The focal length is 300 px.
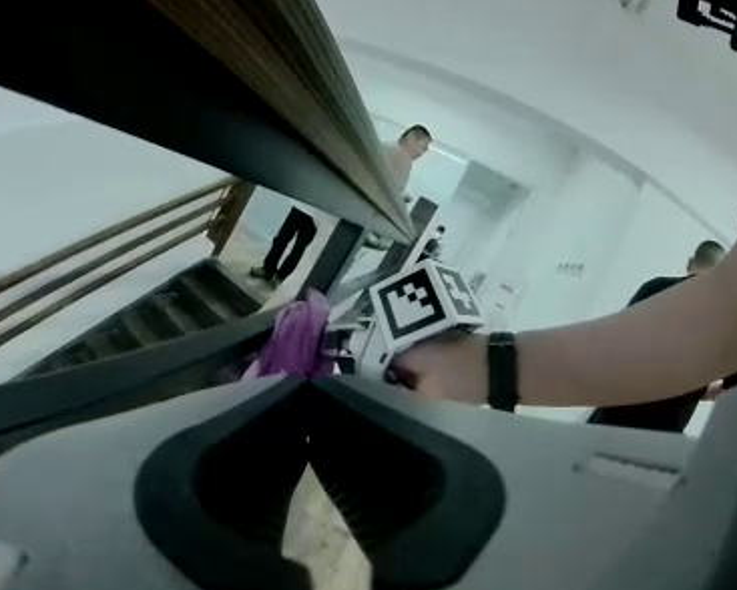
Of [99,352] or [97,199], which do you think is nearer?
[97,199]

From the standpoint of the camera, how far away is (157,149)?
1326 mm

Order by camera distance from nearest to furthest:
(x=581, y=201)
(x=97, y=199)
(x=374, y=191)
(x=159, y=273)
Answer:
1. (x=374, y=191)
2. (x=97, y=199)
3. (x=159, y=273)
4. (x=581, y=201)

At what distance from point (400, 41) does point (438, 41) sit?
0.262 m

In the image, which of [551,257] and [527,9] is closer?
[527,9]

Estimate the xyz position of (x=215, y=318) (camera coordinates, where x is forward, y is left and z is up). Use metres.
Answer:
(1.949, 1.038, -0.194)

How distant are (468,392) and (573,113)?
2096 mm

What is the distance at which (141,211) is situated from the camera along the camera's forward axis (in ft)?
4.776

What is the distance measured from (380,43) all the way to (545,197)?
2601 millimetres

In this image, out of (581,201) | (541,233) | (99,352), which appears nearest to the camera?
(99,352)

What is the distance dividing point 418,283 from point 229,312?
203.9 cm

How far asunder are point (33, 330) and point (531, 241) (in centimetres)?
440.5

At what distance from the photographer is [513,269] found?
11.165ft

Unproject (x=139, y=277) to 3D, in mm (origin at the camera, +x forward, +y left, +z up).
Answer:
(1689, 1525, 51)

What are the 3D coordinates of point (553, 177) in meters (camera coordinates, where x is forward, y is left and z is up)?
(3.228, -2.208, 1.246)

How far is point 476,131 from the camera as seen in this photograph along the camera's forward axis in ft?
10.456

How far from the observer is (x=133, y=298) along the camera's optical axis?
1729 millimetres

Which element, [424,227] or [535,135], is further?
[535,135]

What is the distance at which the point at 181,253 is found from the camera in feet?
6.428

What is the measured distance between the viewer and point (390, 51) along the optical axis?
166.5 cm

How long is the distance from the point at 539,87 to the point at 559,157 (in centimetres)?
199.6

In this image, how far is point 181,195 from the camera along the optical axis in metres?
1.683

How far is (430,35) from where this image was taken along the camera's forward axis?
5.252 feet
